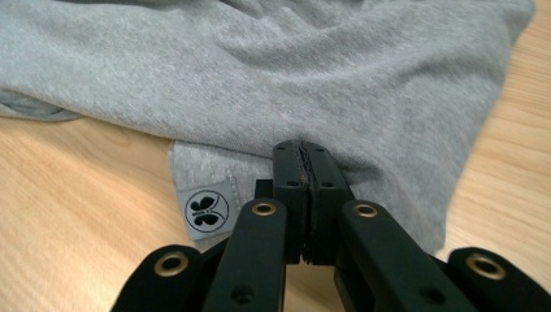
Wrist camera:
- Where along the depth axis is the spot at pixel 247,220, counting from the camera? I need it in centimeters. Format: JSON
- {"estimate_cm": 6.8}
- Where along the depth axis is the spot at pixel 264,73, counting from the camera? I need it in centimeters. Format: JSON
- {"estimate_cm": 16.3}
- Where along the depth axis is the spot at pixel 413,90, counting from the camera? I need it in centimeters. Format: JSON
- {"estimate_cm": 14.5}
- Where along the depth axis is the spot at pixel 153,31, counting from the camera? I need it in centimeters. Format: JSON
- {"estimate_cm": 17.3}
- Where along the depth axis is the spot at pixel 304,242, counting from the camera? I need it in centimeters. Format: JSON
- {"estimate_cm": 8.4}
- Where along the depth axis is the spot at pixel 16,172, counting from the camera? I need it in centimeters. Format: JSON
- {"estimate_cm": 15.4}
